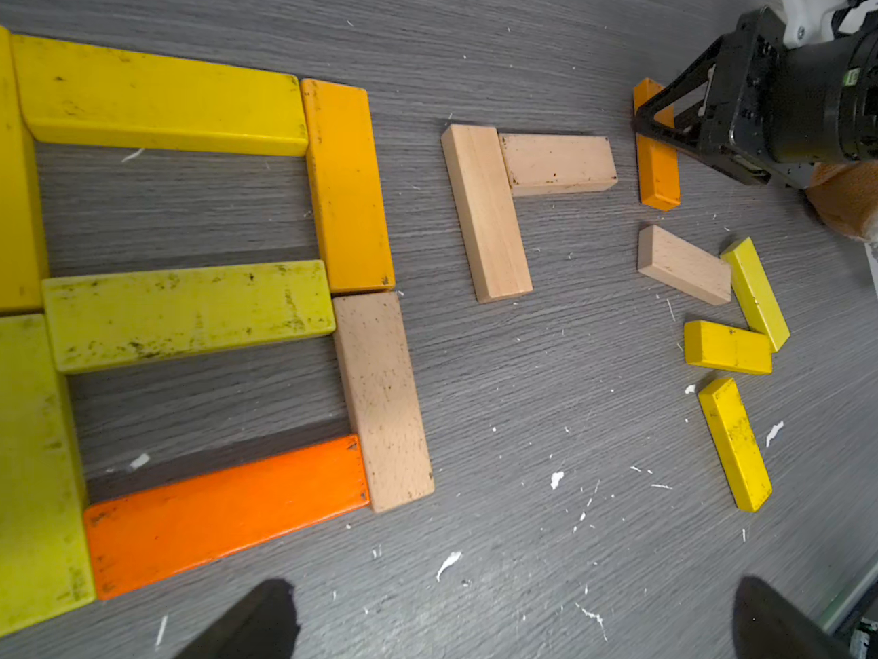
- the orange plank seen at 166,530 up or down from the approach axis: Down
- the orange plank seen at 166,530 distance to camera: 15.7 centimetres
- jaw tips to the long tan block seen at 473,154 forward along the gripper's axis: 20.1 centimetres
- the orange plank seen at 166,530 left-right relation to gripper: Left
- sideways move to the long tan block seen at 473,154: Left 1.4 centimetres
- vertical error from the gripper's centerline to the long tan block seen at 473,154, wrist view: Up 6.6 centimetres
